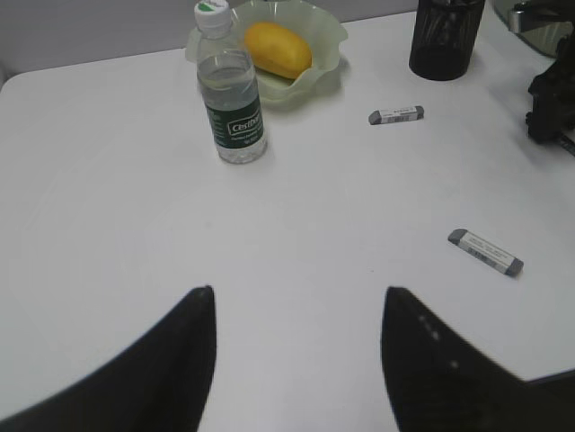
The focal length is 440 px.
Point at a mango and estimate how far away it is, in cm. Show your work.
Location: (278, 49)
Edges: (267, 70), (287, 29)
Size in pixels = √((287 - 267)² + (70 - 29)²) = 46 px
Actual size ≈ 6.0 cm
Distance from the camera = focal length · actual size / size in pixels = 440 · 6.0 / 46 = 57.4 cm
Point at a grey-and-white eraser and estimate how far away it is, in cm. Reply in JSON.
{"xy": [473, 245], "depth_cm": 40.6}
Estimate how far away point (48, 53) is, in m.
0.65
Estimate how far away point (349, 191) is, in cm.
47.1
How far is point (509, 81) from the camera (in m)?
0.58
